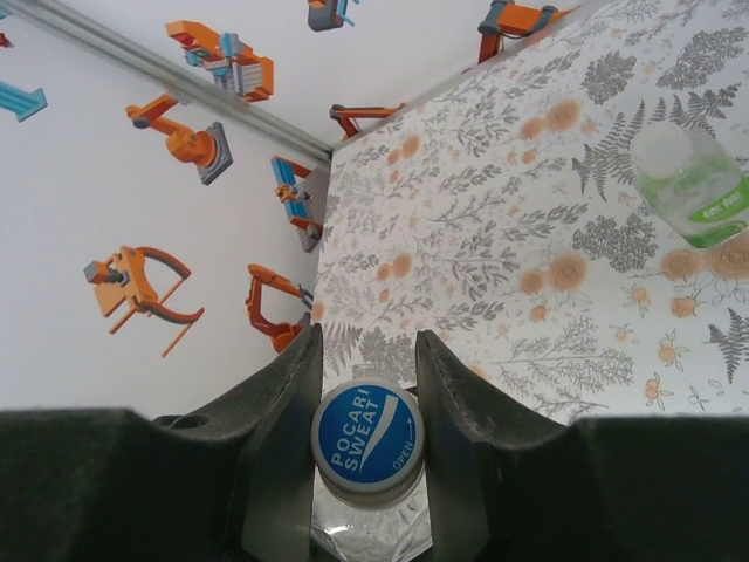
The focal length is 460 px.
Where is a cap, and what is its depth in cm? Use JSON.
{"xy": [368, 426], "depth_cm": 11.6}
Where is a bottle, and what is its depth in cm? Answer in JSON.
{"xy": [693, 184], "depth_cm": 31.0}
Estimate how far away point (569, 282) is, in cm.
49.0
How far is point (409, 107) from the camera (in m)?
0.787
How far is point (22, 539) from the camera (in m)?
0.029
